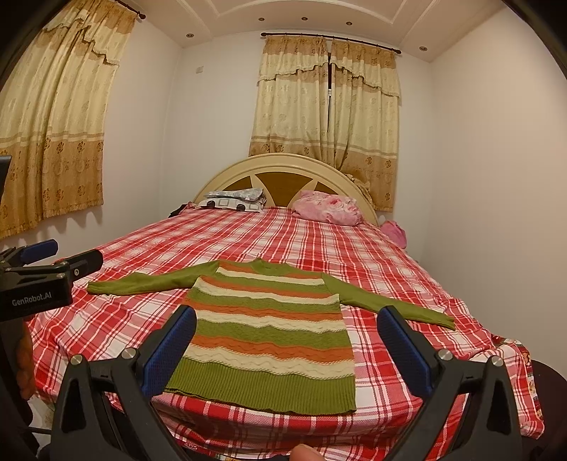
the point at (359, 76) or the point at (172, 158) nearer camera ... the point at (359, 76)
the point at (312, 225) / the point at (359, 76) distance ... 1.8 meters
the point at (149, 171) depth from viewpoint ... 2.0 meters
